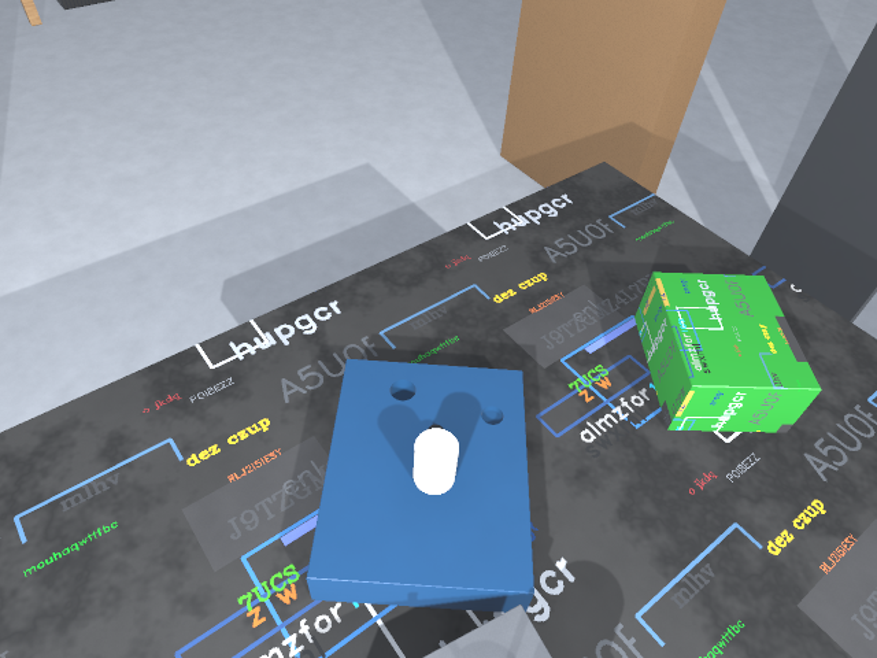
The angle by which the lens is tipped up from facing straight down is 42 deg.
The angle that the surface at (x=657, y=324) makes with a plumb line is 0 deg.
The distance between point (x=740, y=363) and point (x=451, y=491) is 25.6 cm.
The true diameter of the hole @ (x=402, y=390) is 2.1 cm.
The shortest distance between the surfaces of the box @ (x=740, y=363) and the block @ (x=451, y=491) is 12.6 cm.
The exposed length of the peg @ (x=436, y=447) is 3.8 cm.
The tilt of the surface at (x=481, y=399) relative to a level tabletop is 1 deg.
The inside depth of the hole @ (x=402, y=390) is 1.5 cm.
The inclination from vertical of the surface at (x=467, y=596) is 0 deg.
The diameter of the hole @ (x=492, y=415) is 1.7 cm.
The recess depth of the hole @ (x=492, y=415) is 0.6 cm.
